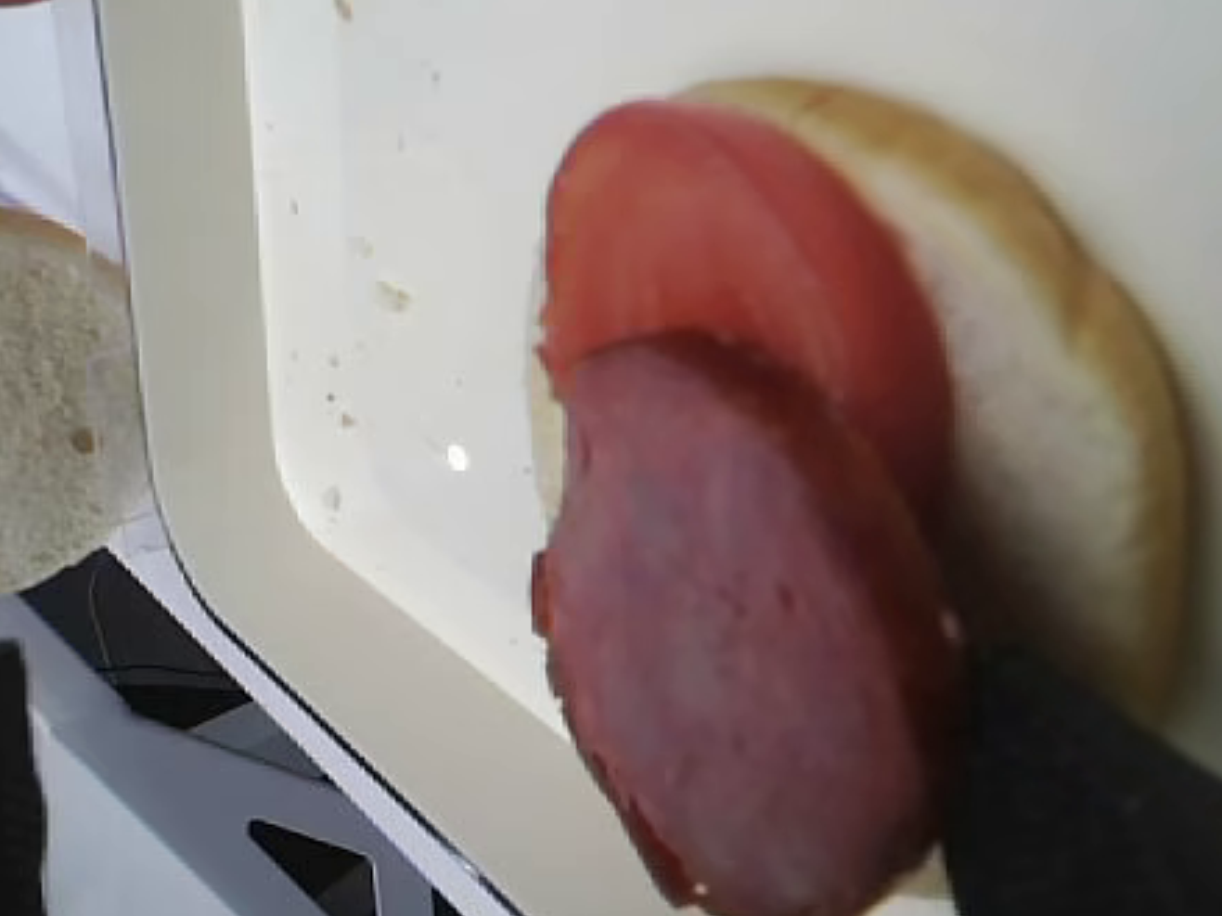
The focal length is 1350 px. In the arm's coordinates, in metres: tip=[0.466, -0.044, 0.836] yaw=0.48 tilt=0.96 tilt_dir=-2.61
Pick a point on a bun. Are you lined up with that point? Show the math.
Bun: at (1061, 419)
Spot straight below the gripper: (698, 653)
Error right in the image ≈ 0.018 m
Error up in the image ≈ 0.026 m
Image right, in the arm's axes = (cos(yaw), sin(yaw)) = (cos(0.48), sin(0.48)) = (0.887, 0.462)
Image up, in the arm's axes = (-sin(yaw), cos(yaw)) = (-0.462, 0.887)
Move = error right × image right + error up × image up = 0.018 × (0.887, 0.462) + 0.026 × (-0.462, 0.887) = (0.004, 0.031) m
Target = tip + move = (0.466, -0.044) + (0.004, 0.031) = (0.470, -0.013) m
Distance to move = √(0.004² + 0.031²) = 0.031 m
Lined up (within 0.02 m)? 0.031 ≥ 0.02, so no
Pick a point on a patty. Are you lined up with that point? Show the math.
Patty: at (752, 636)
Spot straight below the gripper: (698, 653)
Error right in the image ≈ 0.006 m
Error up in the image ≈ 0.006 m
Image right, in the arm's axes = (cos(yaw), sin(yaw)) = (cos(0.48), sin(0.48)) = (0.887, 0.462)
Image up, in the arm's axes = (-sin(yaw), cos(yaw)) = (-0.462, 0.887)
Move = error right × image right + error up × image up = 0.006 × (0.887, 0.462) + 0.006 × (-0.462, 0.887) = (0.003, 0.008) m
Target = tip + move = (0.466, -0.044) + (0.003, 0.008) = (0.469, -0.036) m
Distance to move = √(0.003² + 0.008²) = 0.009 m
Lined up (within 0.02 m)? 0.009 < 0.02, so yes
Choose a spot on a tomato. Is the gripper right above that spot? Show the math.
Tomato: at (713, 260)
Spot straight below the gripper: (698, 653)
Error right in the image ≈ -0.014 m
Error up in the image ≈ 0.033 m
Image right, in the arm's axes = (cos(yaw), sin(yaw)) = (cos(0.48), sin(0.48)) = (0.887, 0.462)
Image up, in the arm's axes = (-sin(yaw), cos(yaw)) = (-0.462, 0.887)
Move = error right × image right + error up × image up = -0.014 × (0.887, 0.462) + 0.033 × (-0.462, 0.887) = (-0.028, 0.023) m
Target = tip + move = (0.466, -0.044) + (-0.028, 0.023) = (0.438, -0.021) m
Distance to move = √((-0.028)² + 0.023²) = 0.036 m
Lined up (within 0.02 m)? 0.036 ≥ 0.02, so no
